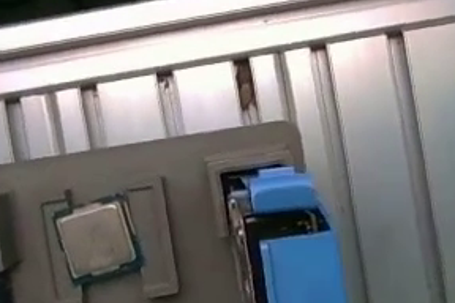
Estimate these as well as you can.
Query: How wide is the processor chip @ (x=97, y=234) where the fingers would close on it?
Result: 35 millimeters
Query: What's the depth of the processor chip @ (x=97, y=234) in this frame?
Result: 301 millimeters
